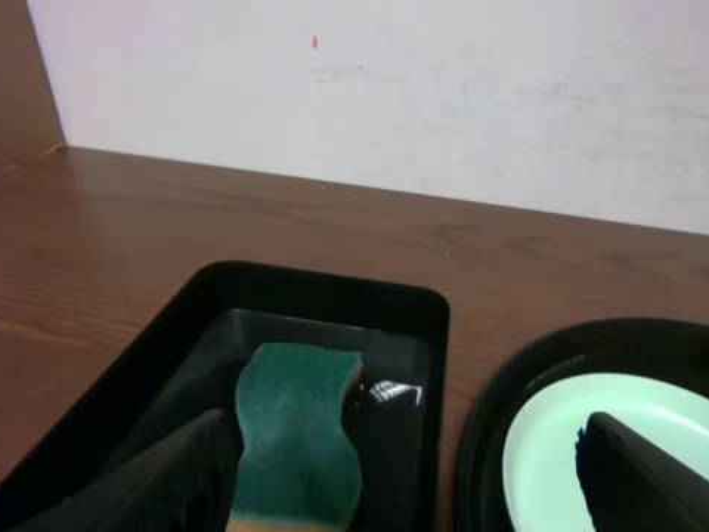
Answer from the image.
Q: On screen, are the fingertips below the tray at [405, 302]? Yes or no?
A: yes
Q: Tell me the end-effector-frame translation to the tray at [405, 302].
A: left by 0.002 m; down by 0.111 m; forward by 0.243 m
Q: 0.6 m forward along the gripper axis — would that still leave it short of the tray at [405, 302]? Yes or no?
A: no
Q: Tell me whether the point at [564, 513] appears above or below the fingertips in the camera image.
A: below
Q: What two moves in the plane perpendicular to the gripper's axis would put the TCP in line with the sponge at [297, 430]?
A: left by 0.059 m; down by 0.118 m
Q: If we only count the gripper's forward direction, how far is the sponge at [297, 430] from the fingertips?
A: approximately 0.119 m
